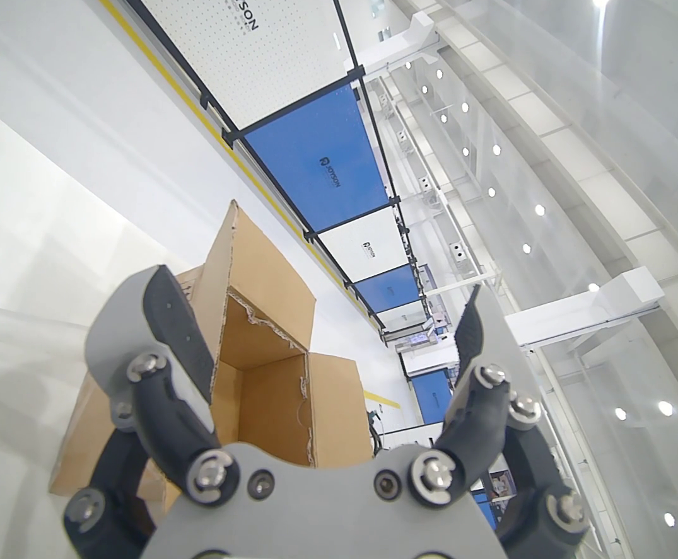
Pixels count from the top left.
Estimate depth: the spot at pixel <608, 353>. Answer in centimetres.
518 centimetres
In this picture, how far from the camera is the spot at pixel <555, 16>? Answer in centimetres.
389 centimetres
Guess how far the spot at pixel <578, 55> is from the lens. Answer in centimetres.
390 centimetres
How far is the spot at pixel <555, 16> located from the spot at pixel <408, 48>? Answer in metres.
2.34 metres
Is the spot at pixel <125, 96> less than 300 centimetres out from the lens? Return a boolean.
True
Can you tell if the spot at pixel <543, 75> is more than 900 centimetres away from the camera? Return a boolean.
False
